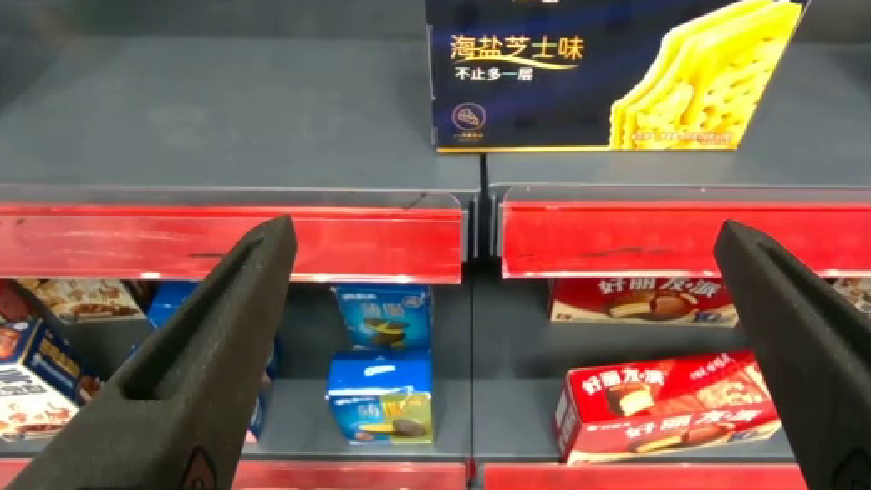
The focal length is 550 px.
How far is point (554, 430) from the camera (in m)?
0.61
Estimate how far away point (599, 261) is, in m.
0.27
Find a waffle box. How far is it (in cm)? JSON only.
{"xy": [604, 51], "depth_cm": 23.5}
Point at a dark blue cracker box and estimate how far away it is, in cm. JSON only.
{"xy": [378, 395], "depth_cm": 50.7}
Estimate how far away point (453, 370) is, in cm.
65.7
